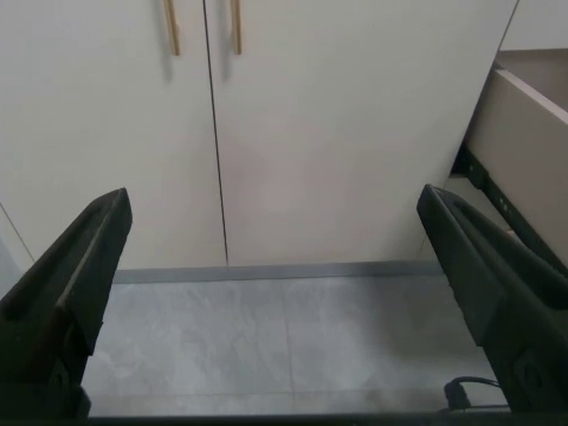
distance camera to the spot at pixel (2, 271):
71.8 centimeters.
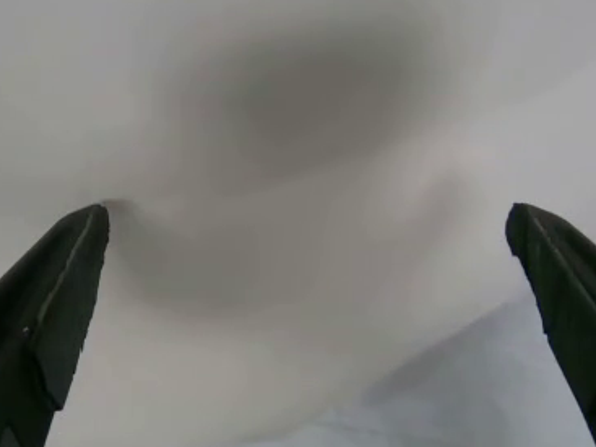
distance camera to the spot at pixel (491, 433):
64.6 centimeters.
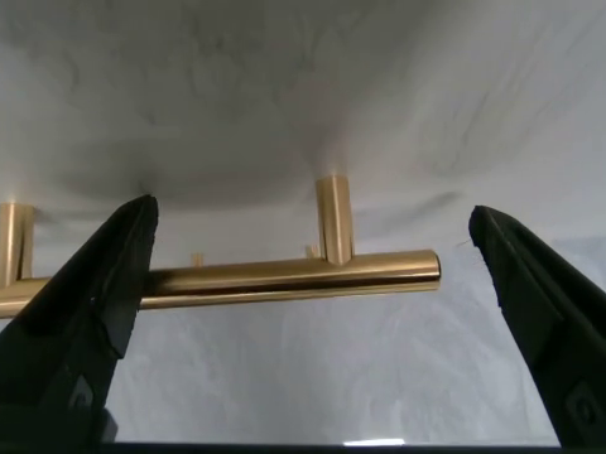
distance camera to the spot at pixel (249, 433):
53.5 centimeters.
